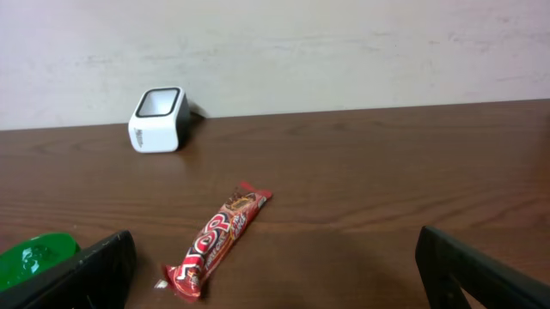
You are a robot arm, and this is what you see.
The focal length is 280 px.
pixel (503, 123) → pixel (221, 104) length (inches)	21.1
depth at pixel (215, 160) (inches)	18.3
pixel (527, 141) depth from viewpoint (inches)	17.0
distance pixel (215, 160) to pixel (338, 252) (inches)	10.2
closer to camera (pixel (62, 214) vs pixel (503, 123))	pixel (62, 214)
pixel (221, 104) z distance from camera (inches)	24.0
d(pixel (62, 214), pixel (527, 141)) (inches)	27.6
pixel (338, 252)-pixel (354, 196) closer to camera	pixel (338, 252)
